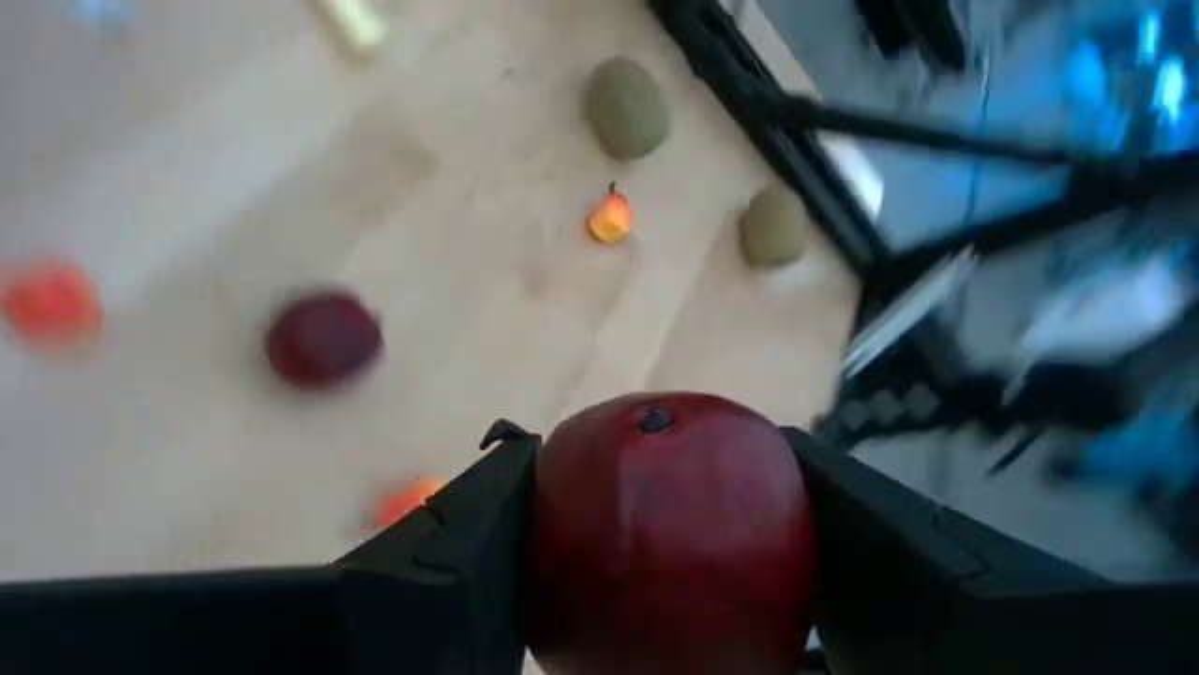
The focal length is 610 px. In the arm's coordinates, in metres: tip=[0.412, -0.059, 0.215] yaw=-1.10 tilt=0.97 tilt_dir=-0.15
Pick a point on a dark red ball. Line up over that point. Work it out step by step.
Dark red ball: at (669, 522)
Where the gripper would land: (308, 529)
Error right in the picture ~ -0.020 m, ignoring height (the point only appears right of the landing spot because of the viewpoint)
Error up in the picture ~ -0.016 m
Picture right, in the arm's axes = (cos(yaw), sin(yaw)) = (cos(-1.10), sin(-1.10)) = (0.454, -0.891)
Picture up, in the arm's axes = (-sin(yaw), cos(yaw)) = (0.891, 0.454)
Move = error right * picture right + error up * picture up = -0.020 * (0.454, -0.891) + (-0.016) * (0.891, 0.454) = (-0.023, 0.011) m
Goal = tip + move = (0.412, -0.059) + (-0.023, 0.011) = (0.389, -0.048) m
Distance to move = sqrt((-0.023)**2 + 0.011**2) = 0.025 m
Lined up to begin with (within 0.02 m)? 0.025 >= 0.02, so no
